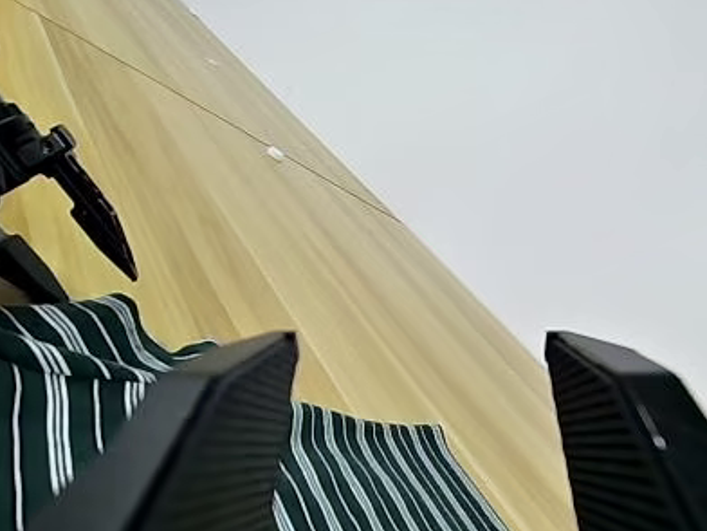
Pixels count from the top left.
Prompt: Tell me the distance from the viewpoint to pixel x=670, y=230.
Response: Somewhere near 67.3cm.

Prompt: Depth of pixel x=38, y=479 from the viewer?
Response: Approximately 21.9cm.

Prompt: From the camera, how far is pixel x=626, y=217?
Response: Depth: 70.4cm.

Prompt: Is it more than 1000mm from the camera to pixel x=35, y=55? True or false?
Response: False.

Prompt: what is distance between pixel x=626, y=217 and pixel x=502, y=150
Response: Approximately 20.0cm.

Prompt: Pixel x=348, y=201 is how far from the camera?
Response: Estimated at 86.4cm.

